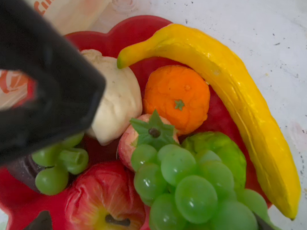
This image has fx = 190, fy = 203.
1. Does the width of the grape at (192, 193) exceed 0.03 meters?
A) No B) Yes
A
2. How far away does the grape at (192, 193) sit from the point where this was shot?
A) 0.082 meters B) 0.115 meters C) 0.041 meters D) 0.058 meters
A
